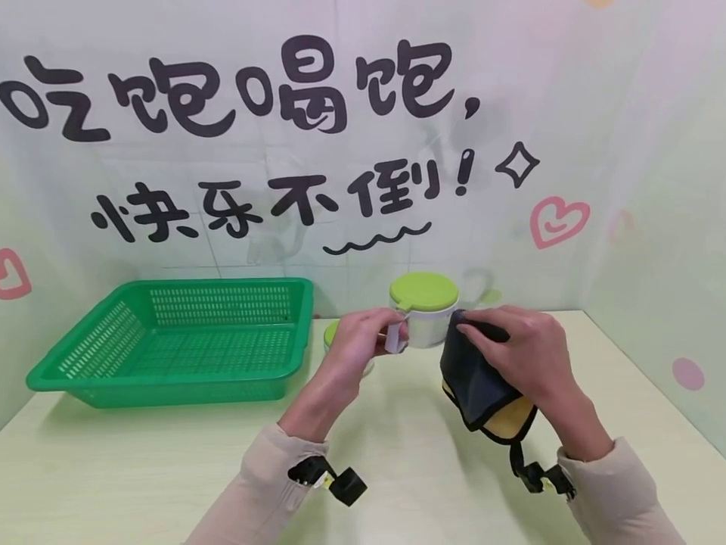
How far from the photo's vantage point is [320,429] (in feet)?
1.17

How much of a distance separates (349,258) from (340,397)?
0.36 meters

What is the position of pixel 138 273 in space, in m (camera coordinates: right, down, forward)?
(-0.403, 0.003, 0.677)

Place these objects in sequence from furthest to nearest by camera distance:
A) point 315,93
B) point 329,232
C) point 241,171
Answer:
1. point 329,232
2. point 241,171
3. point 315,93

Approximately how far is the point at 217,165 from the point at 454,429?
568 millimetres

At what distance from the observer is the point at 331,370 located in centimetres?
35.5

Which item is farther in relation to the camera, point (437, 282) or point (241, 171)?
point (241, 171)

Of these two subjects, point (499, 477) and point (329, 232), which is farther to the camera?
point (329, 232)

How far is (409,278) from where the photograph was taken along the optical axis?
457 millimetres

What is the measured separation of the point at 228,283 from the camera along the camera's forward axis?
0.70 metres

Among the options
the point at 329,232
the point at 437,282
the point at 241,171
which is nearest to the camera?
the point at 437,282

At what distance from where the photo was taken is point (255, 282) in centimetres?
69.8

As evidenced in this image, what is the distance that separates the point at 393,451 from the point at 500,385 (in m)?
0.20

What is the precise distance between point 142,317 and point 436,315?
56.5 centimetres

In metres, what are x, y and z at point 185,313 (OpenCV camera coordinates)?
(-0.339, 0.087, 0.714)

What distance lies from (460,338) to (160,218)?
523mm

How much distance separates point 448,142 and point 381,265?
27.3 cm

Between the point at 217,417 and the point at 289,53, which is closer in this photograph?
the point at 289,53

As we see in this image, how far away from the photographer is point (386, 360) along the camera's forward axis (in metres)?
0.66

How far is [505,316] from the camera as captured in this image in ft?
1.21

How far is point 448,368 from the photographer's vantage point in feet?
1.57

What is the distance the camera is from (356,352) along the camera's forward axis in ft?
1.18

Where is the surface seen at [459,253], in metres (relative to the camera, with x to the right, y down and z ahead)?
(0.186, -0.041, 0.689)
